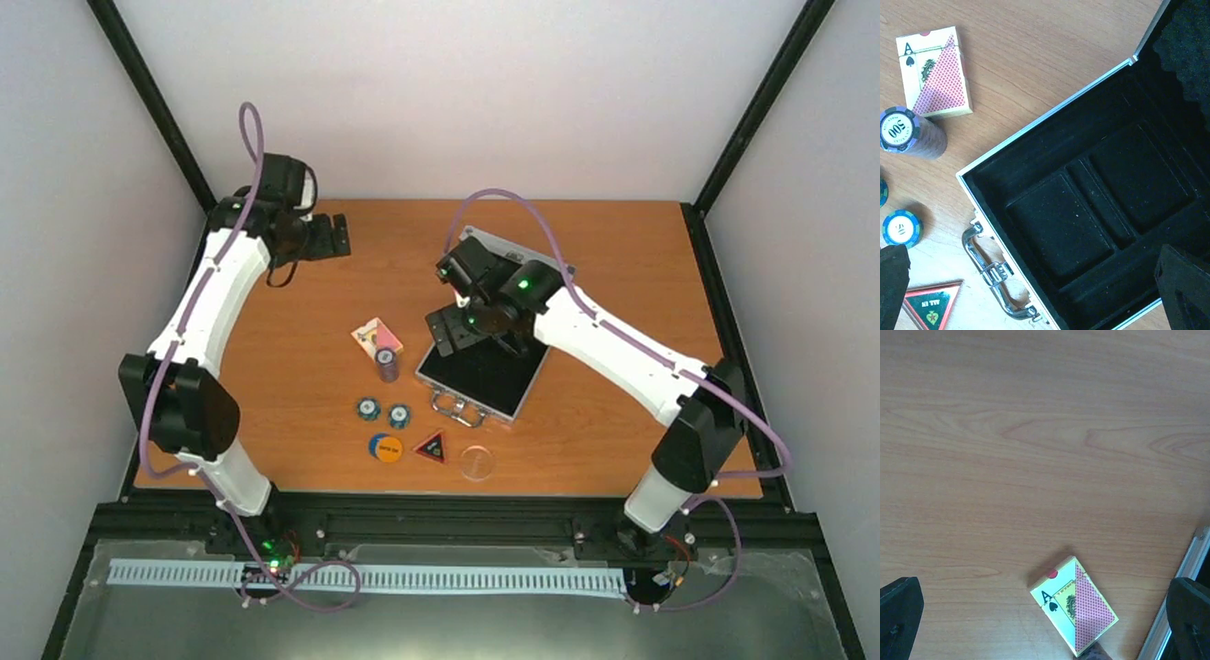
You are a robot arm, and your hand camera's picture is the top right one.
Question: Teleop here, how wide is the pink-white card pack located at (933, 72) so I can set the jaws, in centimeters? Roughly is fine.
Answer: roughly 6 cm

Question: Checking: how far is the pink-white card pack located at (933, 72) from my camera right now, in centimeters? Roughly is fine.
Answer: roughly 28 cm

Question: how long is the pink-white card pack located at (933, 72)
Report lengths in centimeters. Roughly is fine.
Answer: roughly 9 cm

